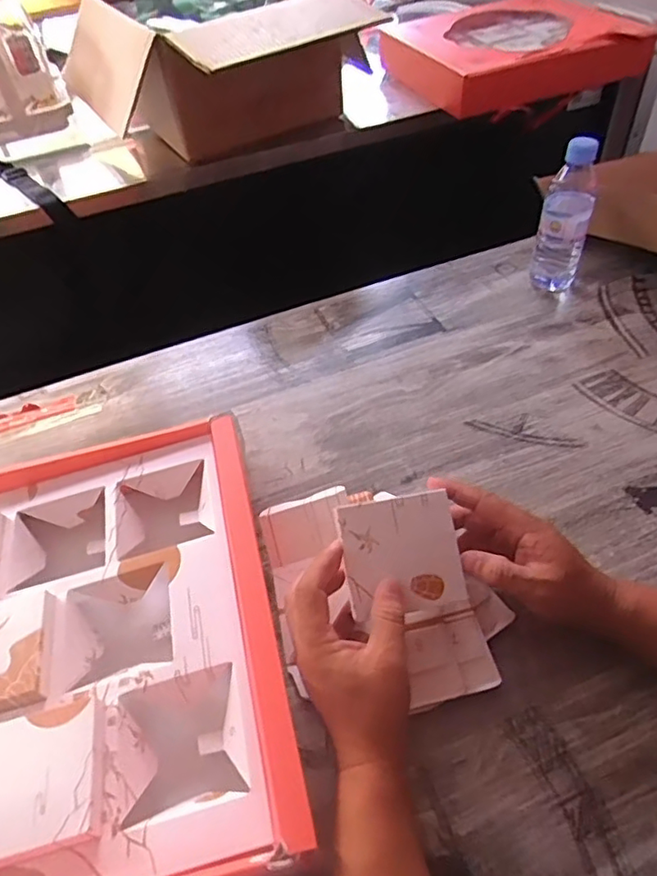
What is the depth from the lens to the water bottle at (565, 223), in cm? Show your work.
Edge pixels: (586, 136), (547, 291)
True size across the line of sight: about 19.6 cm
Size in the image = sqrt((586 - 547)^2 + (291 - 136)^2) = 160 px
Focal length: about 570 px
Distance from the camera = focal length * true size / size in the image = 570 * 19.6 / 160 = 69.8 cm
